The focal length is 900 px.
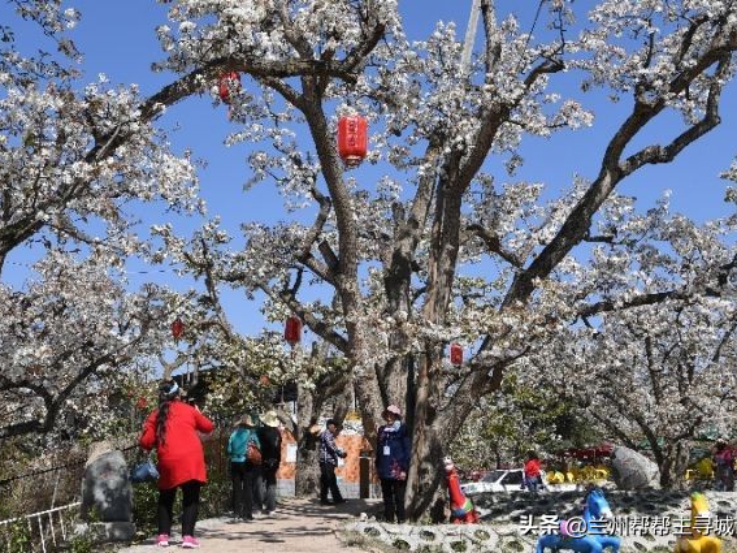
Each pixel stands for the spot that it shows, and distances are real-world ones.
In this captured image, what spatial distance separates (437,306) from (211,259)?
575 centimetres

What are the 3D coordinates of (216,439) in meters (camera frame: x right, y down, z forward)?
(-2.56, 2.74, 15.09)

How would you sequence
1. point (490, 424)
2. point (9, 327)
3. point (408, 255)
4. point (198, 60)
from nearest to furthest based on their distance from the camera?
point (198, 60)
point (408, 255)
point (9, 327)
point (490, 424)

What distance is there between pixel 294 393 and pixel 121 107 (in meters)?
17.6

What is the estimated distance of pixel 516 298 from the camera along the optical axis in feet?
39.6

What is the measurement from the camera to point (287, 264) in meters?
16.0

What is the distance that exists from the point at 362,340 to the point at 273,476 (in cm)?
313

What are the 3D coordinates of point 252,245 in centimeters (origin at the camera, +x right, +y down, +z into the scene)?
(-214, -58, 1660)

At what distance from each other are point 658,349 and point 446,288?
995cm

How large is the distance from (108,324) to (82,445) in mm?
6855

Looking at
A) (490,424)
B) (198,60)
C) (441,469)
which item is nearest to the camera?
(198,60)

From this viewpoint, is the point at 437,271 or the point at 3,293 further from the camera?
the point at 3,293

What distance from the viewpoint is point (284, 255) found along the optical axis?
52.6ft

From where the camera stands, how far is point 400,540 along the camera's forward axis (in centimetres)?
957

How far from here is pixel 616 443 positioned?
36.2m

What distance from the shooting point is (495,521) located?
13.7m

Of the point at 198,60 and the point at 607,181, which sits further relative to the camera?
the point at 607,181

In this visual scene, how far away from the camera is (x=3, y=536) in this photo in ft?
30.4

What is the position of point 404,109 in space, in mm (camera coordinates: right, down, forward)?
(509, -2327, 12571)

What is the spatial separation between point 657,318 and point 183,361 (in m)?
10.0

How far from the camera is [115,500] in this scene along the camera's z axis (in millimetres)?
9480

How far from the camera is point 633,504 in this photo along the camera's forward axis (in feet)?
47.1

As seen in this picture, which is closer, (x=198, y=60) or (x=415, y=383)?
(x=198, y=60)
